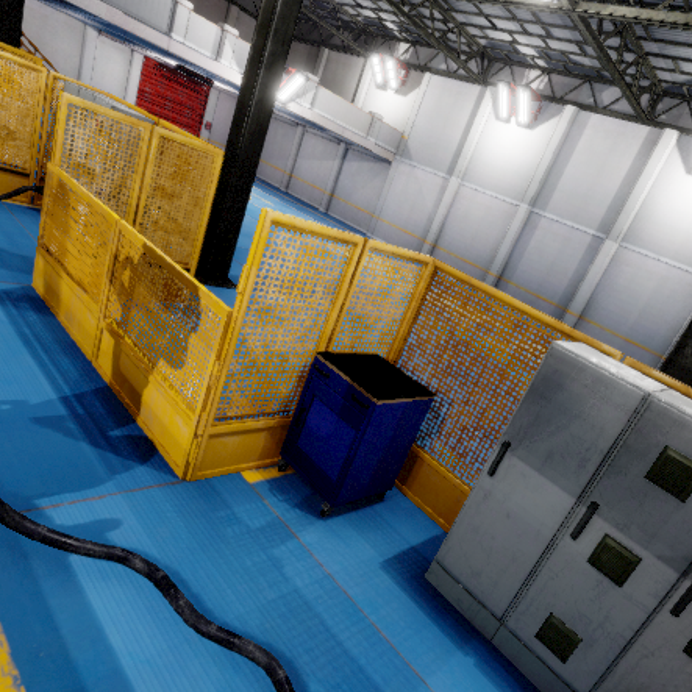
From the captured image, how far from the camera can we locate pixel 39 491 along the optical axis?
3.55 m

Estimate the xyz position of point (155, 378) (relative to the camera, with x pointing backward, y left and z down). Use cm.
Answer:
(-445, 161, 31)

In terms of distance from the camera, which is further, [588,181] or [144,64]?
[144,64]

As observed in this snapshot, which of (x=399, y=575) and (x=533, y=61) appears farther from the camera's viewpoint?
(x=533, y=61)

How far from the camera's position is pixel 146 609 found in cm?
294

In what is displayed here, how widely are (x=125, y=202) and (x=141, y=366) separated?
321cm

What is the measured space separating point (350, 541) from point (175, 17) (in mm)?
18820

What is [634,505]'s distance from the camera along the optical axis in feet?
9.34

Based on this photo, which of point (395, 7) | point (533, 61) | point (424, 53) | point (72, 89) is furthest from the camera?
point (424, 53)

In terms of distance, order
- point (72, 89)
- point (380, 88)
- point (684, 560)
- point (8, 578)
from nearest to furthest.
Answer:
point (684, 560), point (8, 578), point (72, 89), point (380, 88)

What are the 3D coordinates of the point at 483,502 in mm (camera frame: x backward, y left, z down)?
(-3566, -1036, 1175)

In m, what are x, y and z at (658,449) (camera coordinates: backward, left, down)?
(-2.78, -1.86, 0.62)

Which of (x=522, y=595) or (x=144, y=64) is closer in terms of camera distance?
(x=522, y=595)

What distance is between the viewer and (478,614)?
11.7ft

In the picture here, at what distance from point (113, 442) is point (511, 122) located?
22.2 metres

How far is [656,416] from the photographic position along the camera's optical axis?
9.16 feet

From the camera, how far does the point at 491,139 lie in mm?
22373

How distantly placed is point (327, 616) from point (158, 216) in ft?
19.2

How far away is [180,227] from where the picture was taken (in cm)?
750

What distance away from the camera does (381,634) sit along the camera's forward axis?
10.7 feet

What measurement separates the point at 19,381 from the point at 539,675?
16.0 feet

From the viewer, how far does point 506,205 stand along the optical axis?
21.7 metres

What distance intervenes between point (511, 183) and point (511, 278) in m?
4.04
